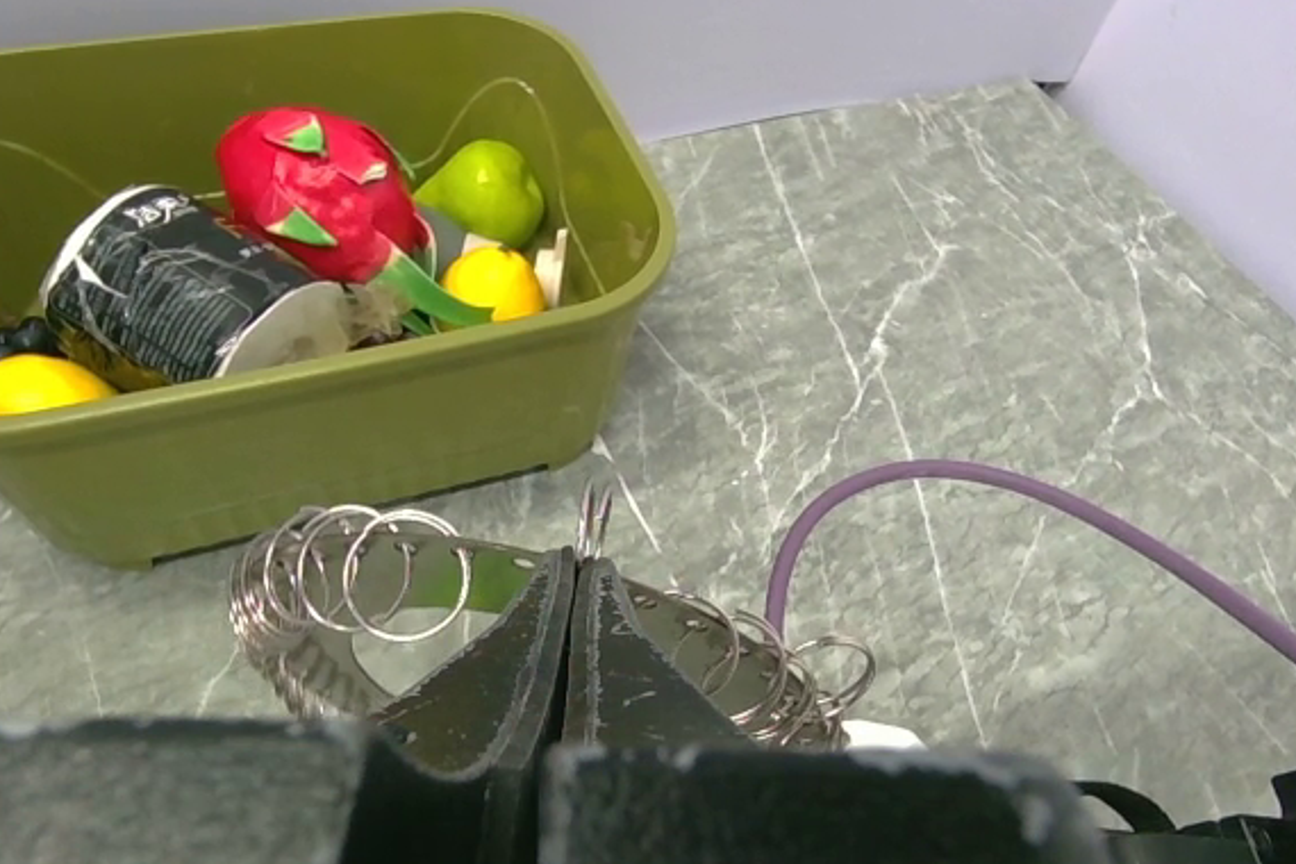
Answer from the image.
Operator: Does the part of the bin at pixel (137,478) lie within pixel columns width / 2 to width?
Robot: no
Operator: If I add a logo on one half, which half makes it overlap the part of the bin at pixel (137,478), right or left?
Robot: left
